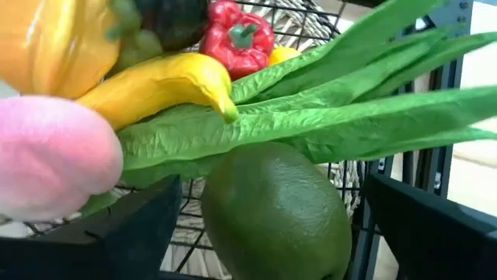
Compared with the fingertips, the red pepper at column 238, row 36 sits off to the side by 0.023 m to the left.
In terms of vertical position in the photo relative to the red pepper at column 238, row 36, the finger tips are further down.
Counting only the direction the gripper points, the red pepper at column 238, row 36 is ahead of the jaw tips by 0.123 m.
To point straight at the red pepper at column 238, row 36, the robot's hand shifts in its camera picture up.
